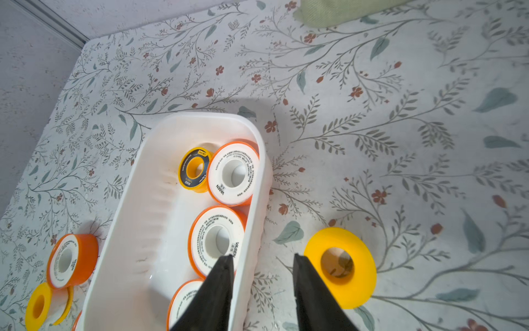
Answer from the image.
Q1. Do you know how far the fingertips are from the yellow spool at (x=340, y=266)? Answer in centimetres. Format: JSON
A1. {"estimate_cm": 12.1}

